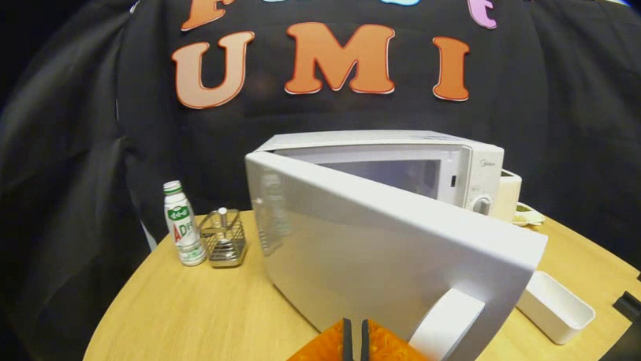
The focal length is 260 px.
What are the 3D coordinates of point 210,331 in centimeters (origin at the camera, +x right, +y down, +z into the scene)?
(-17.3, 24.1, 29.2)

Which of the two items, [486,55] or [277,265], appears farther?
[486,55]

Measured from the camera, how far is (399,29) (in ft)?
2.371

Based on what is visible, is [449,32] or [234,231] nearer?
[234,231]

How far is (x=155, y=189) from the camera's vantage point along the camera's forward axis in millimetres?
855

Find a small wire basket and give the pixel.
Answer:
[224,238]

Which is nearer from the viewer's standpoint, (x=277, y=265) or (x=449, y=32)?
(x=277, y=265)

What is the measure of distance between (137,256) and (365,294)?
3.363ft

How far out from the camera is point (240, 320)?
0.317 metres

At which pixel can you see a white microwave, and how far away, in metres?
[393, 158], 0.363 metres

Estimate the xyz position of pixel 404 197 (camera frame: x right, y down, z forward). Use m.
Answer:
(0.049, 0.011, 0.147)

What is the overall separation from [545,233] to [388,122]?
0.623 m

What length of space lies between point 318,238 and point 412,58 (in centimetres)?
83.2

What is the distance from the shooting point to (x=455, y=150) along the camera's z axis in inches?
14.46

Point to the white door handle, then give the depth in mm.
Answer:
(447, 326), 91 mm

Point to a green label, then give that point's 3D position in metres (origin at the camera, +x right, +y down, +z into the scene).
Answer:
(182, 223), at (-0.284, 0.089, 0.466)

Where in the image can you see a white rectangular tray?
(555, 306)

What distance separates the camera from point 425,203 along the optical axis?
5.40 inches

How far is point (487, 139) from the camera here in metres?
0.851

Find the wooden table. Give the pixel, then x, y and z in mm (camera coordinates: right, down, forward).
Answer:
[188, 332], at (-210, 245, 284)

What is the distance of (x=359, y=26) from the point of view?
716mm

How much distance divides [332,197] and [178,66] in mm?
909

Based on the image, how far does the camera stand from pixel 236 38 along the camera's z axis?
71.3 centimetres
